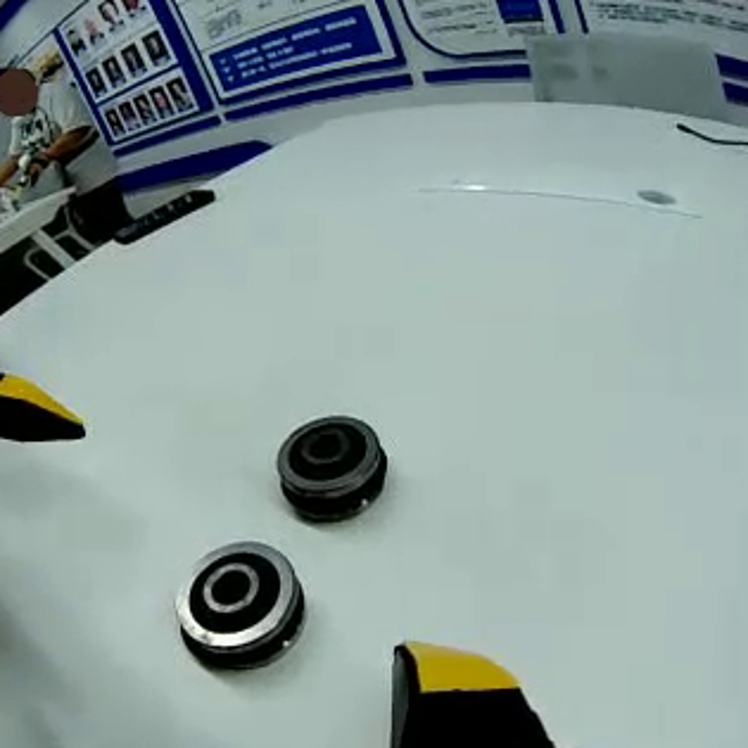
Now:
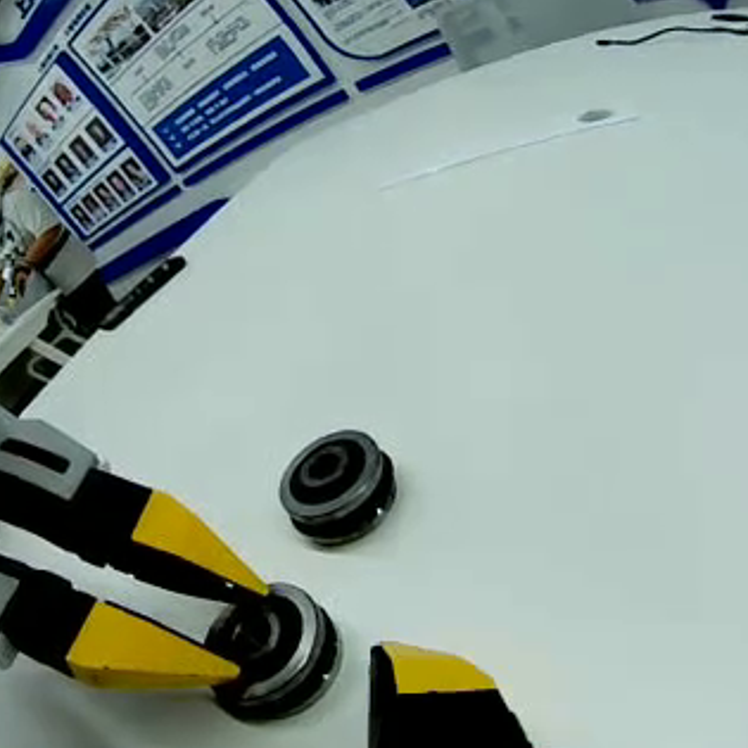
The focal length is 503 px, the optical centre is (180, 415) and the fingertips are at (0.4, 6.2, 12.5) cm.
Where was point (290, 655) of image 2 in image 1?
[263, 614]
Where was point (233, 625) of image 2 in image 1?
[212, 575]
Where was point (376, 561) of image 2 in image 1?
[359, 544]
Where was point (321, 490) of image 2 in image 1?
[319, 468]
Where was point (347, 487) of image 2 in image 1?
[344, 472]
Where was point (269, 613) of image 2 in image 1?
[250, 572]
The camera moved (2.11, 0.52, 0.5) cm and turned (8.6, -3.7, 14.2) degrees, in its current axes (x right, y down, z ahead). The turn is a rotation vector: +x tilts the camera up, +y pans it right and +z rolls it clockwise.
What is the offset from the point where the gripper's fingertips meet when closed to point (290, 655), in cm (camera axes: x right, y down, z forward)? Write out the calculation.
Match in image 1: (263, 614)
Lens distortion: significant, but it mostly cancels in the depth
Without the rotation = (263, 614) rotated by (-8.6, 3.7, -14.2) degrees = (364, 677)
Parallax in x = 364 - 290 = 74 px
Pixels from centre = 364 - 180 = 184 px
Depth = (focal length * move right - pixels from centre * move ahead) / parallax = (503 * 2.11 - 184 * 0.5) / 74 = (1061.33 - 92) / 74 = 969.33 / 74 = 13.1 cm
Right of the camera: about 3.2 cm
Down from the camera: about 6.9 cm
Offset = (right, down, depth) - fingertips = (3.2, 6.9, 13.1) - (0.4, 6.2, 12.5) = (2.8, 0.7, 0.6) cm
Between the fingers? maybe
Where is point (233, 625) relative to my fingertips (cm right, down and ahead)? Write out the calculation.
Match in image 1: (212, 575)
Lens distortion: small
Without the rotation = (212, 575) rotated by (-8.6, 3.7, -14.2) degrees = (298, 646)
Parallax in x = 298 - 233 = 65 px
Pixels from centre = 298 - 180 = 118 px
Depth = (focal length * move right - pixels from centre * move ahead) / parallax = (503 * 2.11 - 118 * 0.5) / 65 = (1061.33 - 59) / 65 = 1002.33 / 65 = 15.4 cm
Right of the camera: about 1.7 cm
Down from the camera: about 6.9 cm
Offset = (right, down, depth) - fingertips = (1.7, 6.9, 15.4) - (0.4, 6.2, 12.5) = (1.3, 0.7, 2.9) cm
Between the fingers? no
